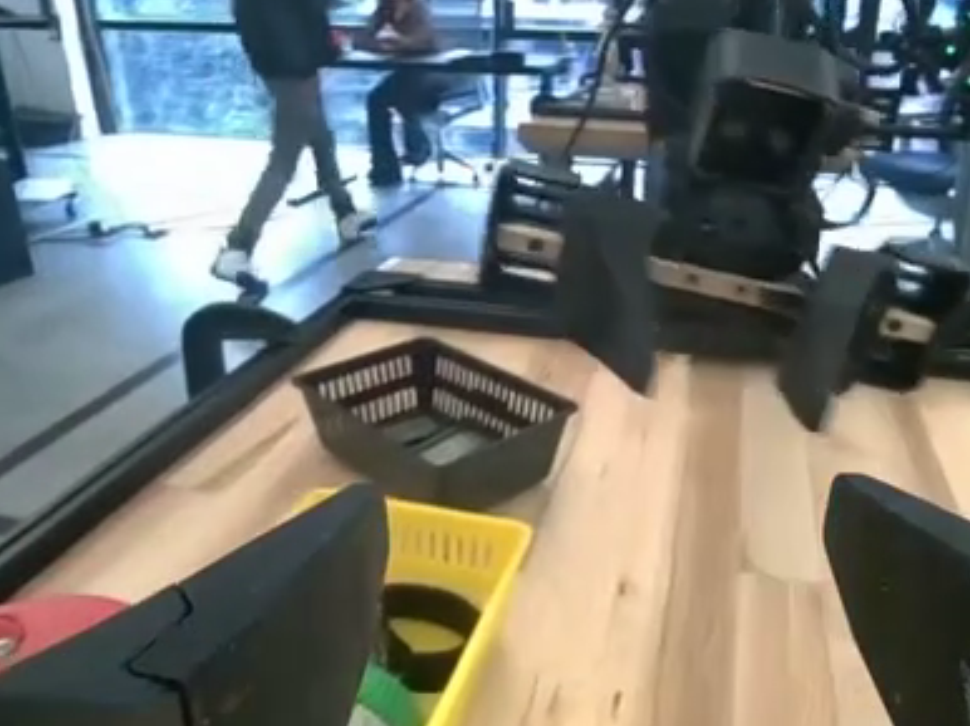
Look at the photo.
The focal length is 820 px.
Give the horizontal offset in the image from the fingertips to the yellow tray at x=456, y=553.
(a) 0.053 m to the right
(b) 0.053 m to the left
(b)
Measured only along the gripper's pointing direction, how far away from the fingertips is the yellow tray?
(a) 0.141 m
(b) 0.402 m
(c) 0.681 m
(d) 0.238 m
(d)
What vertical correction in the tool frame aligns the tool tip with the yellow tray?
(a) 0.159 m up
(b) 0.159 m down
(b)
